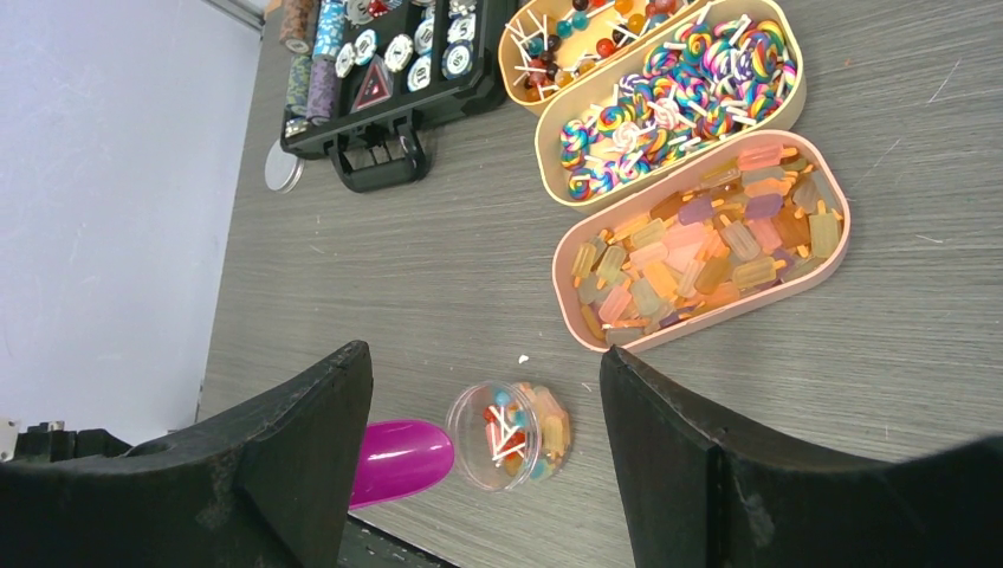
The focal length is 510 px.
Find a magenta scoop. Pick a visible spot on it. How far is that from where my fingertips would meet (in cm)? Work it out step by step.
Where the fingertips would meet: pixel (485, 352), depth ~ 14.9 cm
Magenta scoop: pixel (406, 454), depth ~ 37.2 cm
Forward = object depth - fingertip depth = 37.2 - 14.9 = 22.3 cm
Right of the fingertips ~ -6.2 cm
Down from the fingertips ~ 10.2 cm
Total distance = sqrt(forward**2 + right**2 + down**2) = sqrt(22.3**2 + (-6.2)**2 + 10.2**2) = 25.3 cm
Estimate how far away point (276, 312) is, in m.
0.697
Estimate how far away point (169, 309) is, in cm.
82.0
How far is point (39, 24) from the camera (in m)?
0.677
